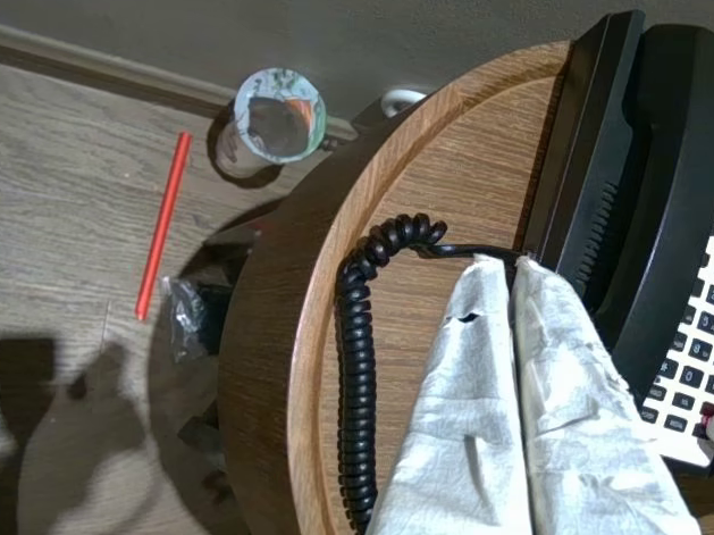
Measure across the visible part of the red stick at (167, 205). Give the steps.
Actual size: about 23.7 cm
Opposite edges: (138, 319), (186, 132)
Apparent size = sqrt((186 - 138)^2 + (319 - 132)^2) = 193 px
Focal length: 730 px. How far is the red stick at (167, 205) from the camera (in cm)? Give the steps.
Depth = focal length * actual size / apparent size = 730 * 23.7 / 193 = 89.6 cm
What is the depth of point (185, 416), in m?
0.892
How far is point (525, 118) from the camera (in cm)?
39.2
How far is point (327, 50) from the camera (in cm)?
66.4
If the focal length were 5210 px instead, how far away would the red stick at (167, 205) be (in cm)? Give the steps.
Depth = focal length * actual size / apparent size = 5210 * 23.7 / 193 = 639.8 cm
